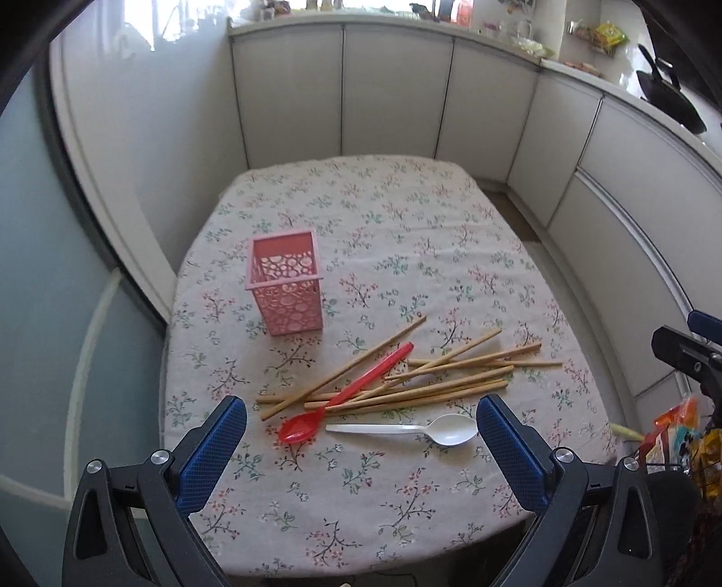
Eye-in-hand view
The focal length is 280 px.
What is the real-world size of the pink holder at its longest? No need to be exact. approximately 121mm
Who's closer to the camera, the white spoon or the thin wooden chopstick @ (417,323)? the white spoon
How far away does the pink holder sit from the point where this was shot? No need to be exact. approximately 336mm
